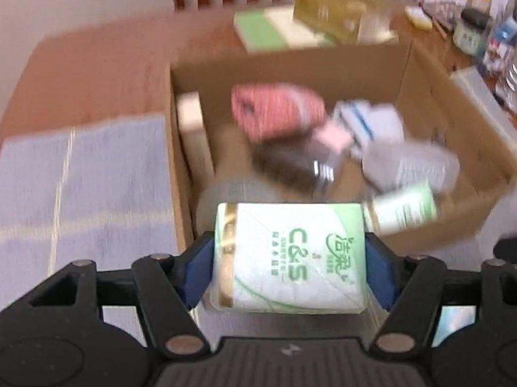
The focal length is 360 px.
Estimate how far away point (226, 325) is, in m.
0.276
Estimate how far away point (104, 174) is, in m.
0.364
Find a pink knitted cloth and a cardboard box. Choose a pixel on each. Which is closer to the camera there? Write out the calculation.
Pink knitted cloth: at (279, 110), depth ≈ 33.4 cm
Cardboard box: at (402, 75), depth ≈ 43.2 cm
Compare the depths: 33.4 < 43.2
Closer: pink knitted cloth
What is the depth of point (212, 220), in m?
0.292
